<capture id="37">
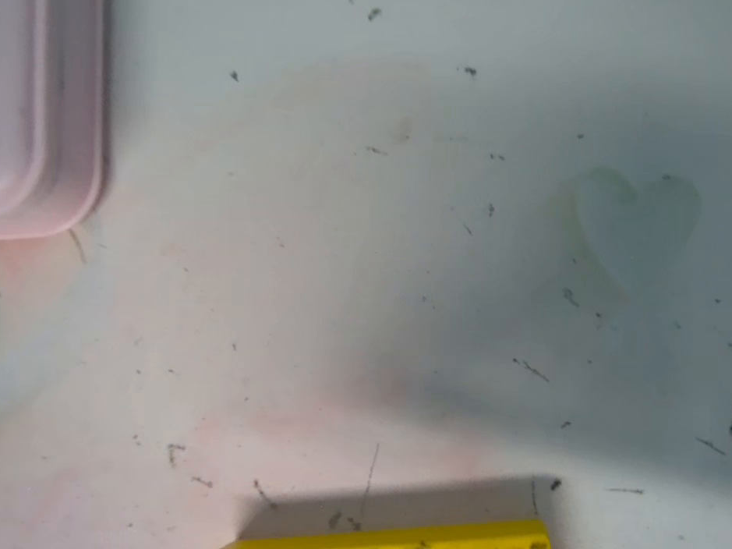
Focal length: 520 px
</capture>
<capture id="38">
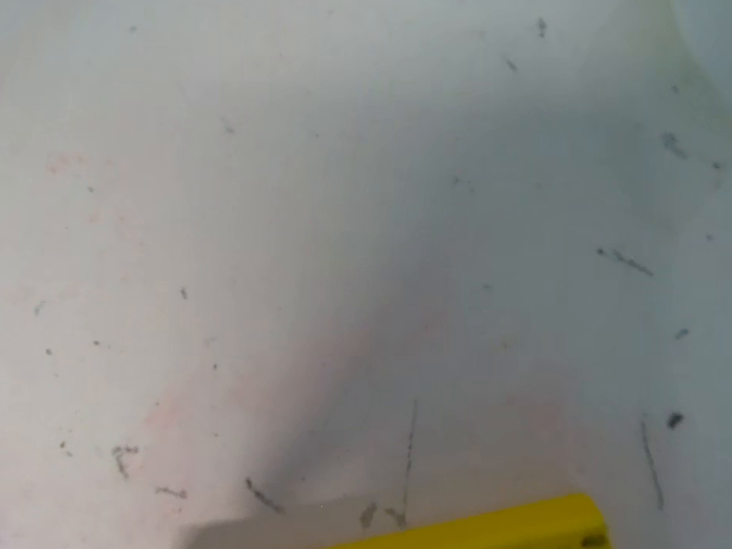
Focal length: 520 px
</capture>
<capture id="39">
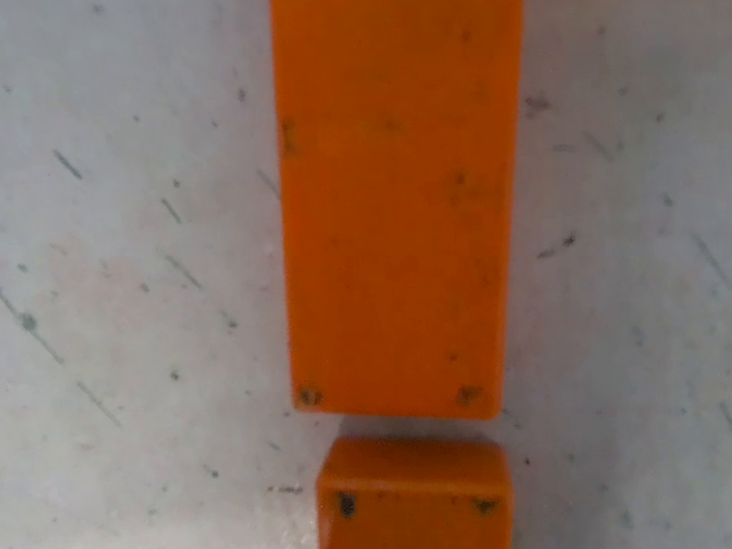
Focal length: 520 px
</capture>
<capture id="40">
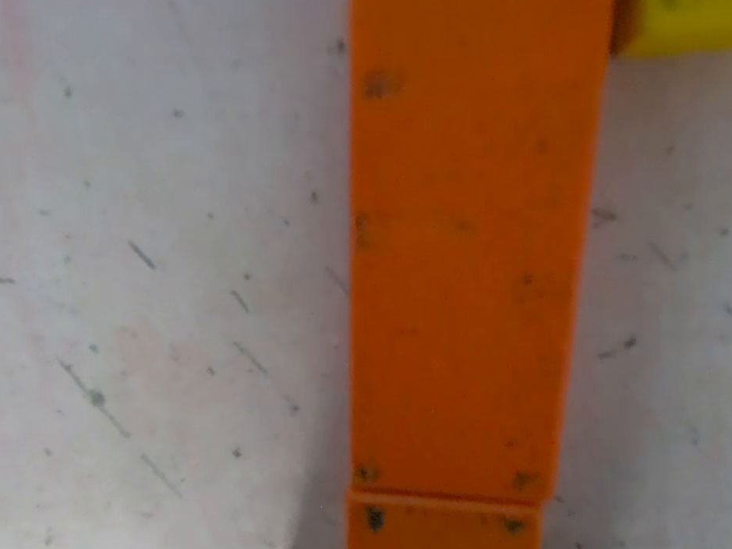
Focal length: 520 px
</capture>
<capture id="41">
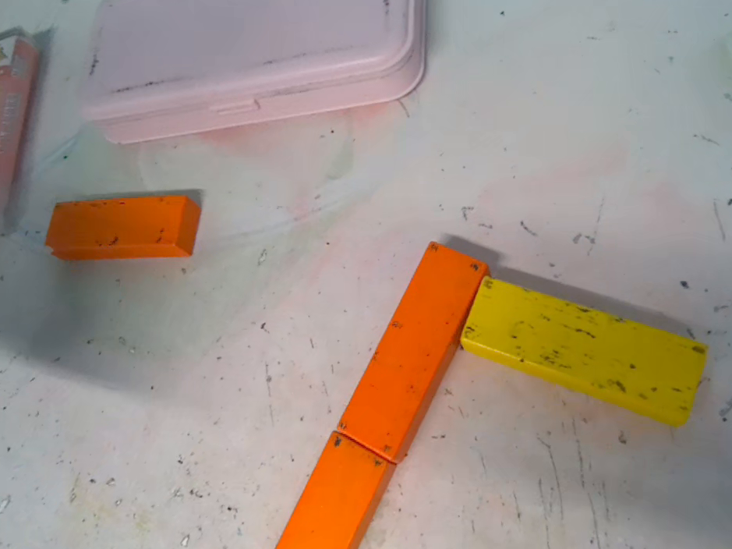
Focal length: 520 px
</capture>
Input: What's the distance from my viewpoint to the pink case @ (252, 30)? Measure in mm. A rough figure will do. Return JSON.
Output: {"answer_mm": 298}
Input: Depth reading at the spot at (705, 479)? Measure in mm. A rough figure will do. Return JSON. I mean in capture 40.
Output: {"answer_mm": 78}
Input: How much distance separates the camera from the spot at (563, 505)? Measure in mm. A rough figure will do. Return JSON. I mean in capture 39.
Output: {"answer_mm": 84}
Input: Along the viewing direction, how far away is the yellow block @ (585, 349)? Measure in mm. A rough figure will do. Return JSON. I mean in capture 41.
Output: {"answer_mm": 201}
